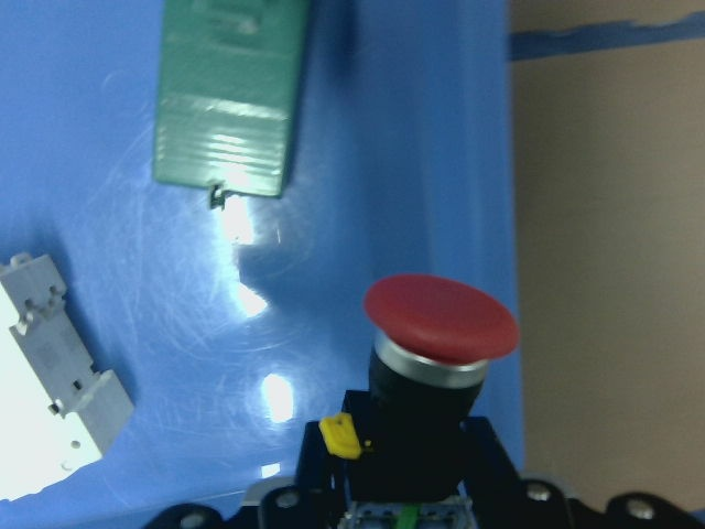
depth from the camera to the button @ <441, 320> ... 115 millimeters
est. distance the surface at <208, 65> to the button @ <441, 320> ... 108 millimeters
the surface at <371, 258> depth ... 210 millimeters
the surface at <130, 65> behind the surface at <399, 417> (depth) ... 59 millimeters
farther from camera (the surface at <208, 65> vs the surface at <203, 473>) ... the surface at <203, 473>
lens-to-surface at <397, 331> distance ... 114 millimeters
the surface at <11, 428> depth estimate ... 177 millimeters
